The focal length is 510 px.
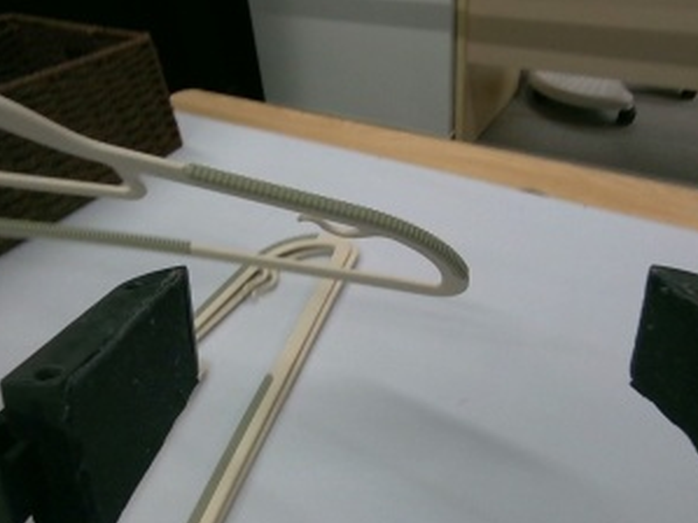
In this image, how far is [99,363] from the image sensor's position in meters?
0.07

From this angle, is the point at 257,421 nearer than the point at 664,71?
Yes

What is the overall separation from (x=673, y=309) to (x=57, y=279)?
1.432 ft

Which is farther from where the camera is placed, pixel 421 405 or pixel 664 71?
pixel 664 71

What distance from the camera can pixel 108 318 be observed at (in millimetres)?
76

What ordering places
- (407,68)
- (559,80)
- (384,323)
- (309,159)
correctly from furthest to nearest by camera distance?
(559,80) > (407,68) > (309,159) > (384,323)

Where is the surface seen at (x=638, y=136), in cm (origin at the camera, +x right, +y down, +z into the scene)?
(94.6, -40.8, 161.0)

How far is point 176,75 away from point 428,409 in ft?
4.63

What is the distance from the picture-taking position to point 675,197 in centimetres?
43.9

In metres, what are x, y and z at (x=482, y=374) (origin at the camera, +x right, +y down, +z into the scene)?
(0.079, 0.067, 0.297)

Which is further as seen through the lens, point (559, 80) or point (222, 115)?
point (559, 80)

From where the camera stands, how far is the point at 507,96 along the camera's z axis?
1.86m

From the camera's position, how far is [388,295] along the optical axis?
357 mm

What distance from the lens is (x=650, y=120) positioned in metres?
1.69

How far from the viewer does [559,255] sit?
36.9cm

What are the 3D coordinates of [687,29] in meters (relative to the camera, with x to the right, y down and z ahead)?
(0.775, -0.532, 1.118)

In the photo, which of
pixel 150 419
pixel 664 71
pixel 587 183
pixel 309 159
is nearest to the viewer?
pixel 150 419

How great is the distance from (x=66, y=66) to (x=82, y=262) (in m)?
0.17

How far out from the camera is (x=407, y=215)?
0.42m

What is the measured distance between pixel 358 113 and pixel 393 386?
155.0cm

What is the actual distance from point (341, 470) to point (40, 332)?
24.4cm

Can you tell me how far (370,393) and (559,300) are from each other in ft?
0.47

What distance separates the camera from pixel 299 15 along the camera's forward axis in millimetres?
1618
